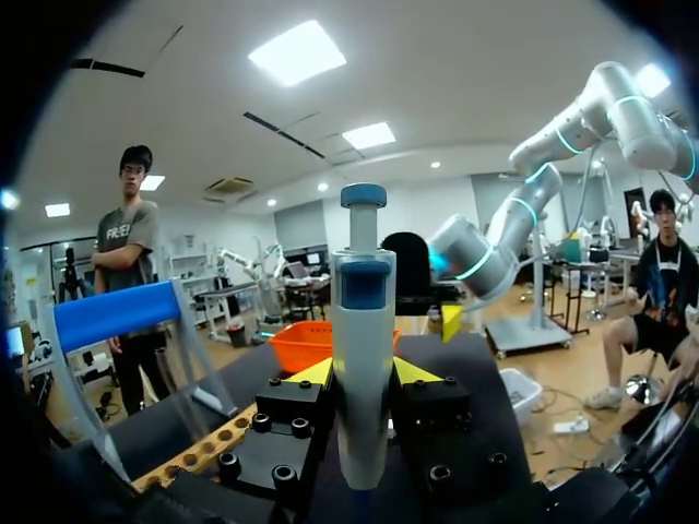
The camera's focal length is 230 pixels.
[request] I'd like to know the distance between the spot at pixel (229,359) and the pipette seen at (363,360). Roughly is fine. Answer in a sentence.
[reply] The direct distance between the spot at pixel (229,359) and the pipette seen at (363,360) works out to 9 ft.
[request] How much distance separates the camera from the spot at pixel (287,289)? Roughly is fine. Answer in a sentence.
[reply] The estimated depth of the spot at pixel (287,289) from the camera is 8 ft.
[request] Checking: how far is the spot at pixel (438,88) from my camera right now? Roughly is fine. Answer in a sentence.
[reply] Along the camera's viewing axis, the spot at pixel (438,88) is 6 ft out.
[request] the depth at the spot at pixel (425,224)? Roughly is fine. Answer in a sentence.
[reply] From where the picture was taken, the spot at pixel (425,224) is about 16 ft away.
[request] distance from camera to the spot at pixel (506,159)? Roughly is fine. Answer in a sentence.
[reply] From the lens, the spot at pixel (506,159) is about 11 ft away.
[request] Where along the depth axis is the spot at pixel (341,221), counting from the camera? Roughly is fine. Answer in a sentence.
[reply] From the viewpoint of this photo, the spot at pixel (341,221) is 19 ft away.
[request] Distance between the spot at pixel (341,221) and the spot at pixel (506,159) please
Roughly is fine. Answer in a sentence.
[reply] The vector from the spot at pixel (341,221) to the spot at pixel (506,159) has a length of 13 ft.
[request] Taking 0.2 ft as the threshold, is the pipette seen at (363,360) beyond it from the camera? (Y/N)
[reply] Y.
